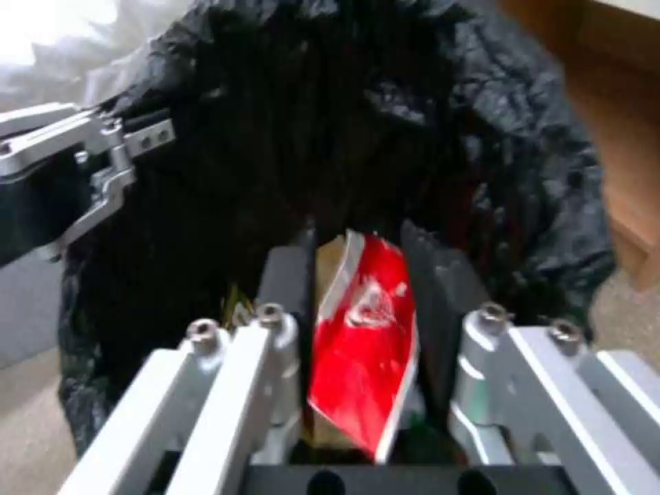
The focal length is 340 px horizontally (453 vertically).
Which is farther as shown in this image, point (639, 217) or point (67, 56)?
point (639, 217)

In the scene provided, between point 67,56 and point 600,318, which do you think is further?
point 600,318

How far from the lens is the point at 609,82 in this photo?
2.098 feet

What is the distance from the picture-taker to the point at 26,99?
41.4 cm

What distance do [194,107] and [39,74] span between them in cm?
31.7

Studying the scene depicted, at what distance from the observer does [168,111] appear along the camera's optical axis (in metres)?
0.223

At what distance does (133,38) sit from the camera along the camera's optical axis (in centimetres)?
43.1

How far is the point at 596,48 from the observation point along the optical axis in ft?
2.276

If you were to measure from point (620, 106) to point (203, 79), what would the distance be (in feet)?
2.361

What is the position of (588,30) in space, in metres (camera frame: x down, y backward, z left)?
(-0.339, -0.696, -0.536)

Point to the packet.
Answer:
[364, 337]

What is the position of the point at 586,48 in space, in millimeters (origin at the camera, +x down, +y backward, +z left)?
(-314, -704, -539)

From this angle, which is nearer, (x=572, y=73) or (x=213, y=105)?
(x=213, y=105)

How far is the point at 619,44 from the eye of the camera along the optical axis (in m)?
0.660

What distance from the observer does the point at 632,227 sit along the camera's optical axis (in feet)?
1.602

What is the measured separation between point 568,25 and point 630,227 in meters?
0.374

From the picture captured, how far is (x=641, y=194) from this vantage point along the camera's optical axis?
1.659ft

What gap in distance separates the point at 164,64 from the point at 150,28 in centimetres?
28.9
